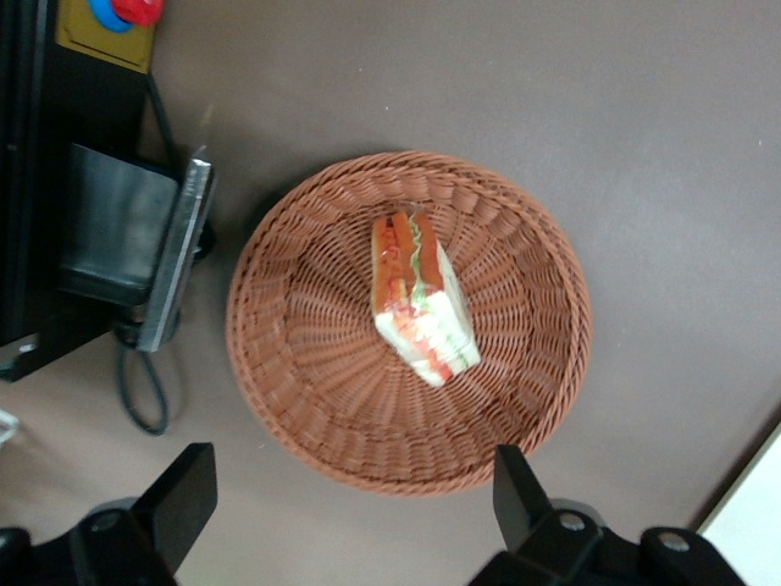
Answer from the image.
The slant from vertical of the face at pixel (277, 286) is 28 deg.
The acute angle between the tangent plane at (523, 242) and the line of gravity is 27 deg.
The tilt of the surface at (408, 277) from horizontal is 68 deg.
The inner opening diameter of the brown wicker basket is 27.4 centimetres.
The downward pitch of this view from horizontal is 74 deg.
